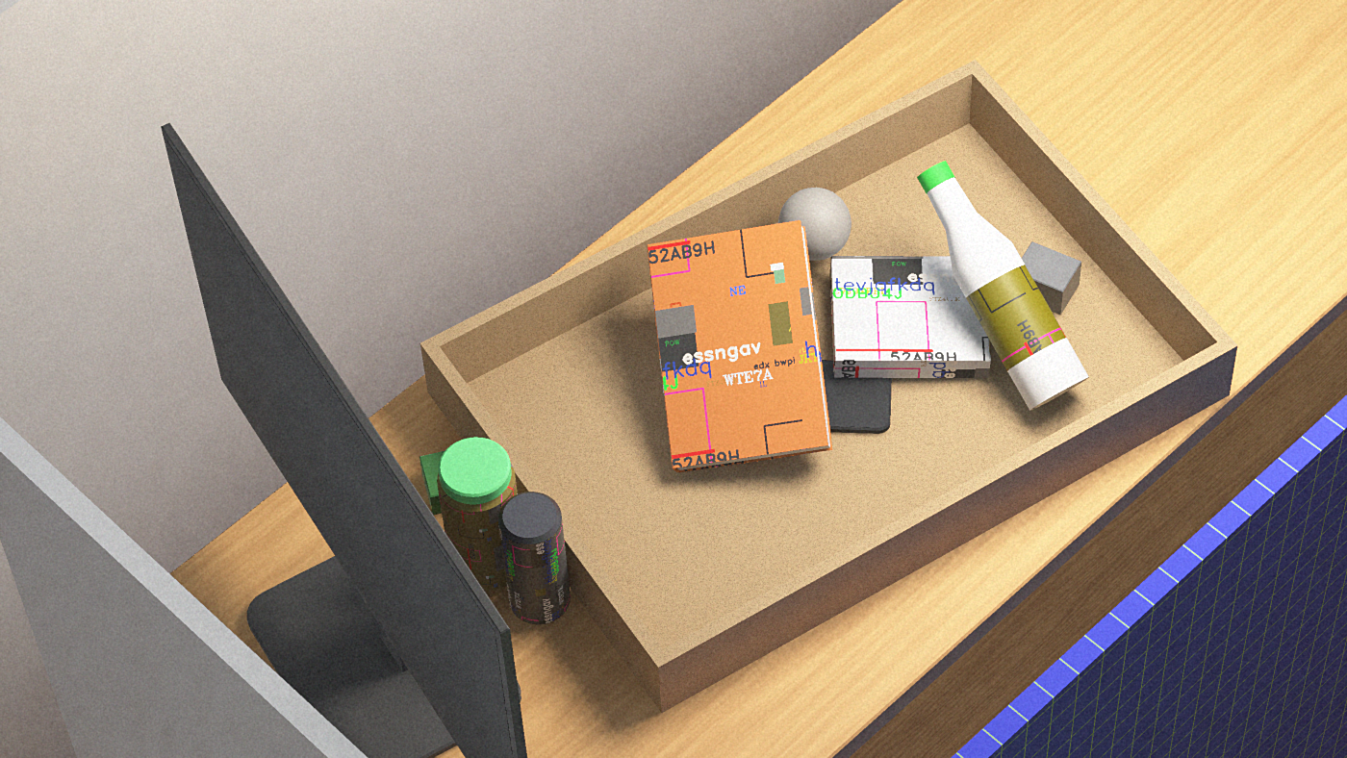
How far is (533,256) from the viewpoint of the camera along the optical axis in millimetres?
3783

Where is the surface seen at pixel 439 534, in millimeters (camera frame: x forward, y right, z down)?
(2480, -170, 113)

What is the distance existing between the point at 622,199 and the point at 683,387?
87.3 cm

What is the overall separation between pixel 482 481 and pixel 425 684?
7.21 inches

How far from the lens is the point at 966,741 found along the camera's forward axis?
3.71m

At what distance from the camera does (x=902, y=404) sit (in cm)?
305.6

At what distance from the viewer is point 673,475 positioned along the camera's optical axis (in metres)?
3.02

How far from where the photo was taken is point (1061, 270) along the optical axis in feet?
10.15

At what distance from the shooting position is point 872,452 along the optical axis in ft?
9.93

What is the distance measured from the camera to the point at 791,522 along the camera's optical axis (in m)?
2.98

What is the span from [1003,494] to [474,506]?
0.46 m

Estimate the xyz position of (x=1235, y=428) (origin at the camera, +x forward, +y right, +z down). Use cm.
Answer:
(393.8, 65.0, 5.7)

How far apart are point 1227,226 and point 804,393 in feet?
1.52

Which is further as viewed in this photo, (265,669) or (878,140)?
(878,140)

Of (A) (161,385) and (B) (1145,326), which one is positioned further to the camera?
(A) (161,385)

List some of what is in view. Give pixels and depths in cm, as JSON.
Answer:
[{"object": "block", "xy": [1053, 274], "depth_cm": 309.0}, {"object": "book", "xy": [739, 347], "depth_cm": 300.5}]

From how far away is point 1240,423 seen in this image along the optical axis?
155.19 inches

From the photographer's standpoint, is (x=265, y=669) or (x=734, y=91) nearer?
(x=265, y=669)
